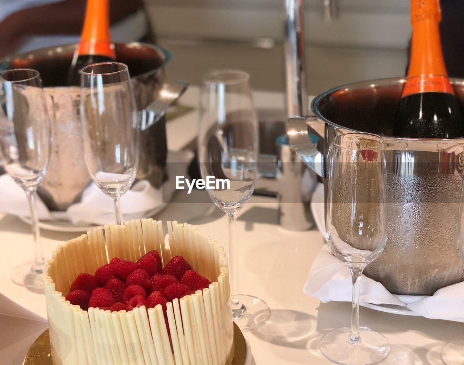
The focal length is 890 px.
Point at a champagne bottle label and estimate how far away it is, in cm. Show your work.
Position in the image: (427, 84)
Endpoints: (404, 86), (450, 84)
Size in pixels = sqrt((450 - 404)^2 + (86 - 84)^2) = 46 px
True size: about 4.5 cm
Distance = focal length * true size / size in pixels = 890 * 4.5 / 46 = 87.1 cm
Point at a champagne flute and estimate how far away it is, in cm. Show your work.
Position in the image: (231, 165)
Endpoints: (222, 72), (246, 330)
Size in pixels = sqrt((246 - 222)^2 + (330 - 72)^2) = 259 px
True size: about 22.3 cm
Distance = focal length * true size / size in pixels = 890 * 22.3 / 259 = 76.6 cm
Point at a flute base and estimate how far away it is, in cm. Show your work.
Position in the image: (250, 312)
Endpoints: (232, 315), (269, 310)
Size in pixels = sqrt((269 - 232)^2 + (315 - 310)^2) = 37 px
True size: about 3.4 cm
Distance = focal length * true size / size in pixels = 890 * 3.4 / 37 = 81.8 cm
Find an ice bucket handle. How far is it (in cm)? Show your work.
Position in the image: (305, 142)
Endpoints: (297, 116), (321, 177)
Size in pixels = sqrt((321 - 297)^2 + (177 - 116)^2) = 66 px
True size: about 5.9 cm
Distance = focal length * true size / size in pixels = 890 * 5.9 / 66 = 79.6 cm
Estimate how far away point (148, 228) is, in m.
0.745
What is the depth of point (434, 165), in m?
0.715
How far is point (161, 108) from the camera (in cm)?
94.2
